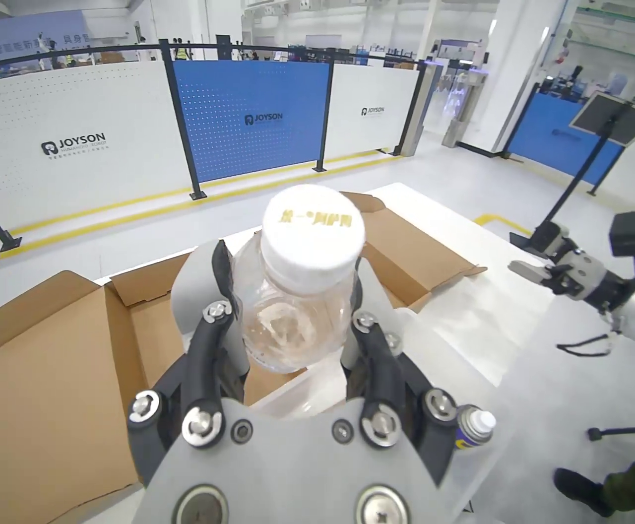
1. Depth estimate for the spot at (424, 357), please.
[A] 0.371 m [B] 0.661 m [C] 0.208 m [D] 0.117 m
A
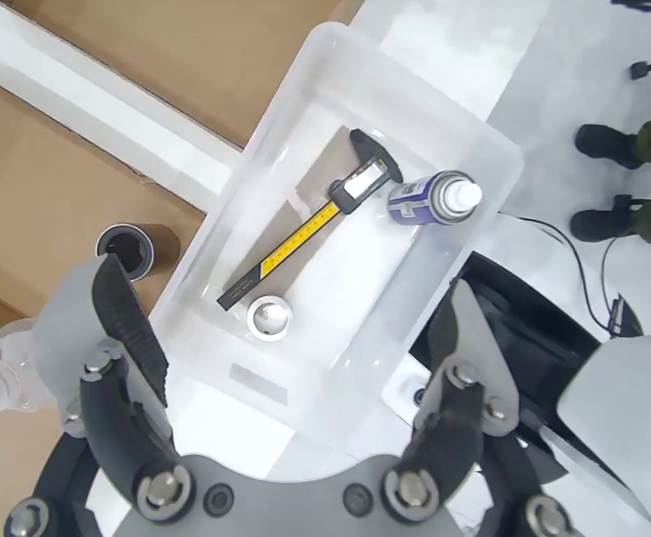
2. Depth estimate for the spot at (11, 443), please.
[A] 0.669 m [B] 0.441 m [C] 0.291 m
C
